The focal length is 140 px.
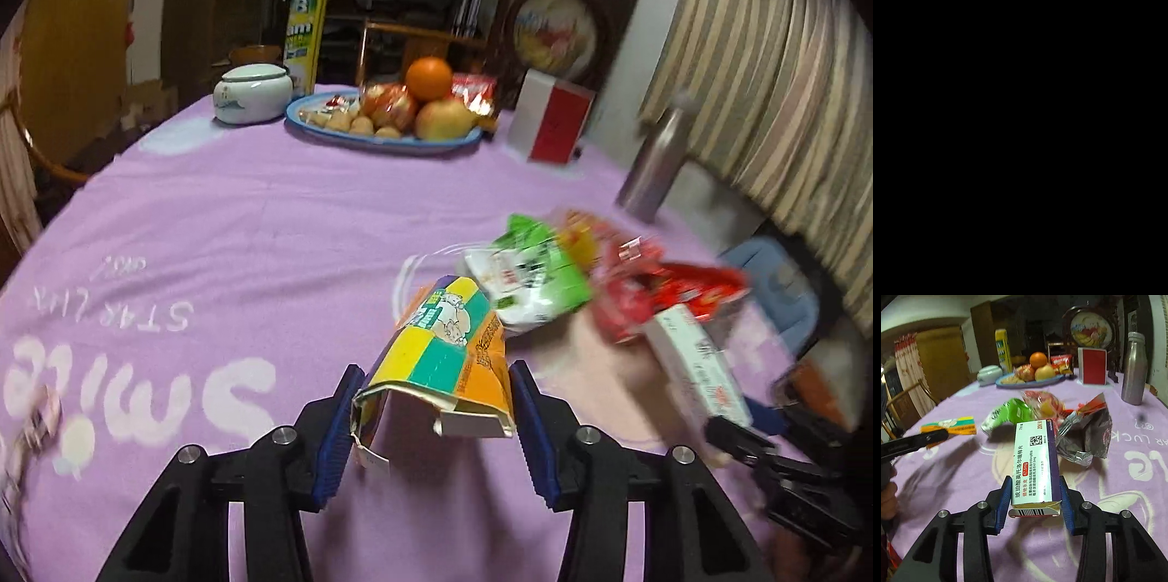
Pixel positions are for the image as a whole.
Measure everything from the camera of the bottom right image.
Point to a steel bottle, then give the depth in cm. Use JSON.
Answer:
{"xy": [1133, 368], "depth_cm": 23.9}

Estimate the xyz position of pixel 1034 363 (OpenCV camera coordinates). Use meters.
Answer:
(0.032, -0.298, 0.482)

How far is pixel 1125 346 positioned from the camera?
49.00 inches

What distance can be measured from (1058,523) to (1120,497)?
0.08 m

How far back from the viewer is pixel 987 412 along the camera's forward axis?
36.1cm

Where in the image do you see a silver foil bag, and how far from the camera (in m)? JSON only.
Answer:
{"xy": [1087, 436], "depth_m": 0.153}

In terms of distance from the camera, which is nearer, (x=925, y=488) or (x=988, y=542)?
(x=988, y=542)

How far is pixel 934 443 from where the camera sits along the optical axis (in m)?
0.18

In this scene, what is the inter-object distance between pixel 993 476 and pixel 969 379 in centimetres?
266.7

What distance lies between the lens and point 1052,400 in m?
0.22

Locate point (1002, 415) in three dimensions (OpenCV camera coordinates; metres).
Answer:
(-0.036, -0.039, 0.223)

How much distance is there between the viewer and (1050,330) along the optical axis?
147.25 inches

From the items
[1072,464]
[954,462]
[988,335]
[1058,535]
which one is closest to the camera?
[1058,535]

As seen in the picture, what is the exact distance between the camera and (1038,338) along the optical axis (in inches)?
162.61

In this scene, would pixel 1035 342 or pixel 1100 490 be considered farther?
pixel 1035 342

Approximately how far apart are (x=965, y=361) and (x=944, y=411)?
2.40 metres

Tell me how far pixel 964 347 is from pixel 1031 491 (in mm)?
2949

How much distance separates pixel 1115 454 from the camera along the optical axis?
6.86 inches

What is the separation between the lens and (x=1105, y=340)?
15.60 inches
